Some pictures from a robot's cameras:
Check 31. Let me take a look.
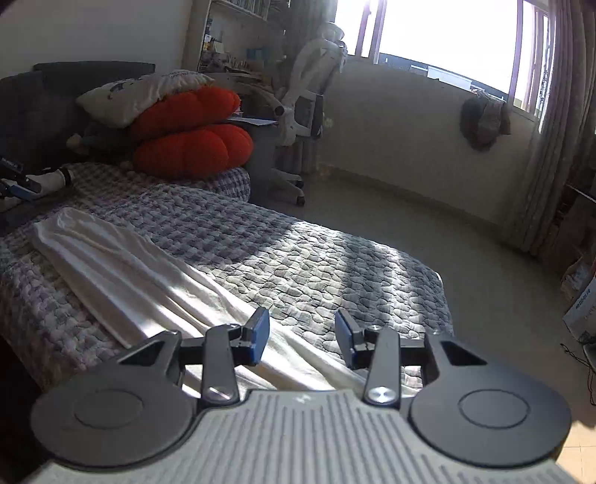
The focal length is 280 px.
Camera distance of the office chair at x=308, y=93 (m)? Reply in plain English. Approximately 1.4 meters.
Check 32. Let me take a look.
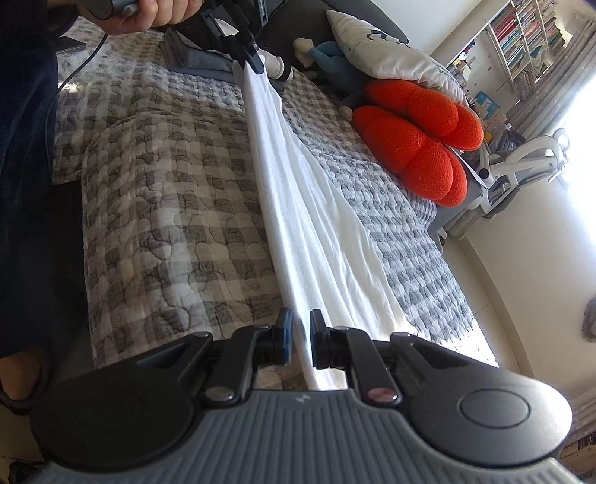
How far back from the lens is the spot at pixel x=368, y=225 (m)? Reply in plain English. Roughly 0.4 meters from the viewpoint.
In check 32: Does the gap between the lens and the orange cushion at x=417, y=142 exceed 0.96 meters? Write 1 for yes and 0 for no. 0
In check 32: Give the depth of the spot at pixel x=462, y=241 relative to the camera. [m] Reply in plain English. It's 2.0 meters away.
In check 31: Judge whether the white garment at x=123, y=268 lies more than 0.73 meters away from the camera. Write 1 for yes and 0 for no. 0
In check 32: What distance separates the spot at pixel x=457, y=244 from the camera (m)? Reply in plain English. 2.0 meters from the camera.
